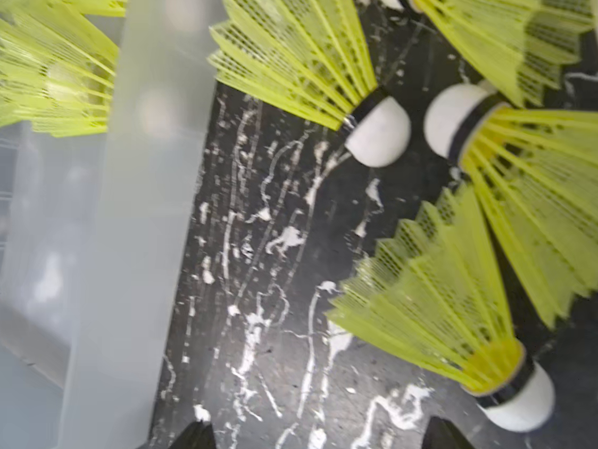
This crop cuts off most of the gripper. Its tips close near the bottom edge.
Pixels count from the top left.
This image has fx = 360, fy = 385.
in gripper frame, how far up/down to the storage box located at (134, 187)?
The gripper should go 3.2 cm up.
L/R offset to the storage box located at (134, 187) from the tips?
Looks like 8.7 cm left.
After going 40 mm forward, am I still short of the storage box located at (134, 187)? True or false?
True
